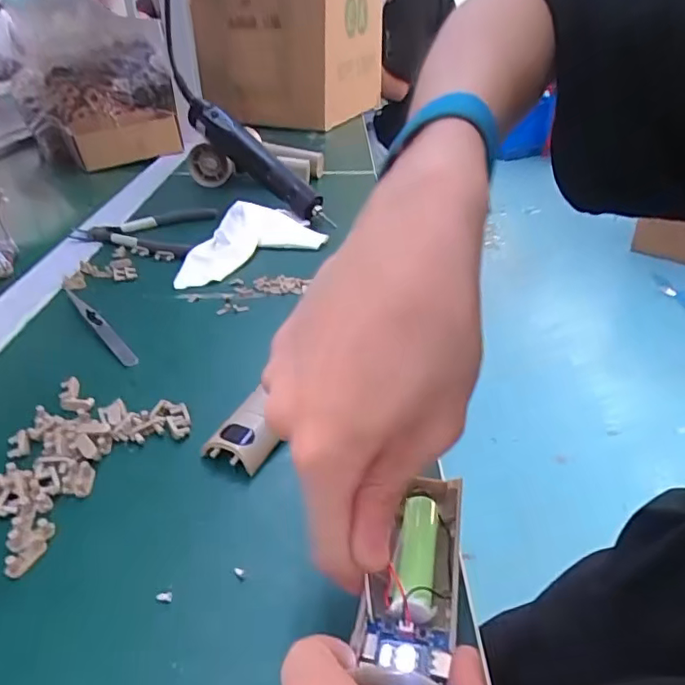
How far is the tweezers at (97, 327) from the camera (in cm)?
41.9
